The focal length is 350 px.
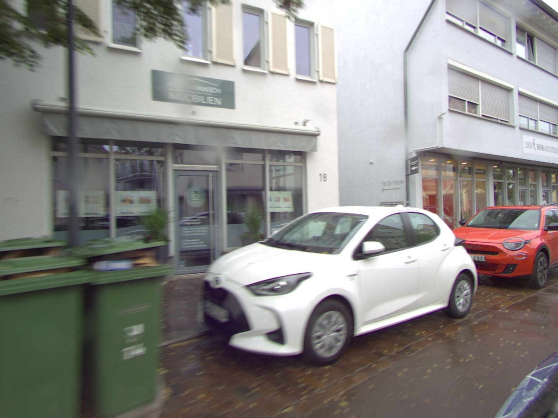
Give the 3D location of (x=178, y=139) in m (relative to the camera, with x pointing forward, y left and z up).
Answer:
(6.86, 2.04, 1.34)

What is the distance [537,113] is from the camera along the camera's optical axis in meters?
15.2

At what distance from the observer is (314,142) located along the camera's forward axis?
8.42 metres

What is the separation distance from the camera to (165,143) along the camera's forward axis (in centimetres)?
701

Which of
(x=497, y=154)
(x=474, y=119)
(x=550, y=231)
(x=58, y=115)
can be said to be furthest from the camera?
(x=497, y=154)

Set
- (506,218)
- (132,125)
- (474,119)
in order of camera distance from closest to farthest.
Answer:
(132,125) < (506,218) < (474,119)

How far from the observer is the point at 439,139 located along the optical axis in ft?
35.9

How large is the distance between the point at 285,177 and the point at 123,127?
5.73 meters

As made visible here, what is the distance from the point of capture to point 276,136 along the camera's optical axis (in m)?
7.91

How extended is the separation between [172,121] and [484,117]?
34.9ft

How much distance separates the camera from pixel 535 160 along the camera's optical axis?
1556 cm

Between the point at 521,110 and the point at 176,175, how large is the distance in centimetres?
1412

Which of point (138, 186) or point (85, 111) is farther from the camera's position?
point (138, 186)

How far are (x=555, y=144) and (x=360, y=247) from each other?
1574 cm

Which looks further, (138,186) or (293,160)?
(293,160)

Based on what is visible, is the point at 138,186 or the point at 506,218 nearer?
the point at 138,186

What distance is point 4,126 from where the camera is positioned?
18.5ft

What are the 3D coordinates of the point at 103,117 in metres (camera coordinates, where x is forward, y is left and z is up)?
(6.19, 3.24, 1.63)

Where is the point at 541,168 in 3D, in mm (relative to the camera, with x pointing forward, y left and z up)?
(17457, -12606, 1872)

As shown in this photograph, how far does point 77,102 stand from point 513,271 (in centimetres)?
745

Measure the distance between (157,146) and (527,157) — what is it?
14373 millimetres

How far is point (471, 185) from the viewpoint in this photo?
13978 mm

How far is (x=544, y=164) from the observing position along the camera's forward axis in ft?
56.1
